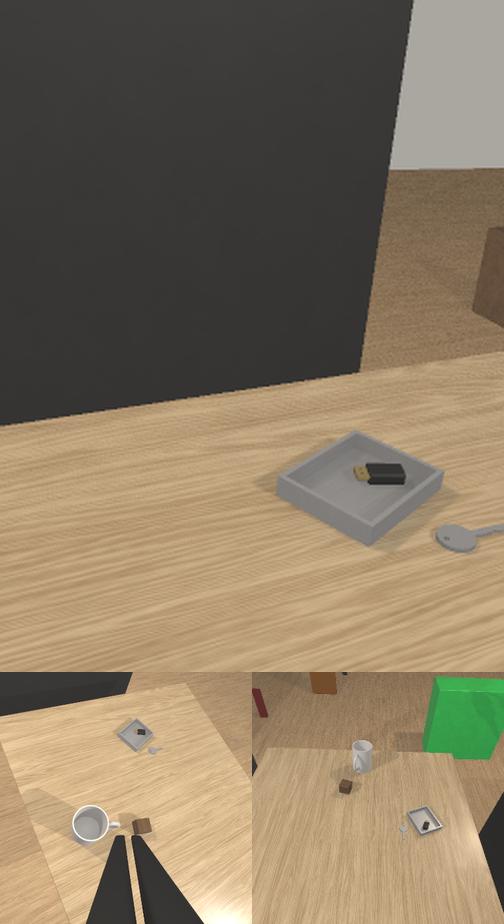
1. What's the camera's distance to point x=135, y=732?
599 mm
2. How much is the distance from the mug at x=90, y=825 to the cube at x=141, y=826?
133 mm
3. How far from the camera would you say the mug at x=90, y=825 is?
465 mm
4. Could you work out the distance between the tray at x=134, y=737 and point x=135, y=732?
17 mm
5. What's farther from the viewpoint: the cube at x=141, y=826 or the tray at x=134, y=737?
The tray
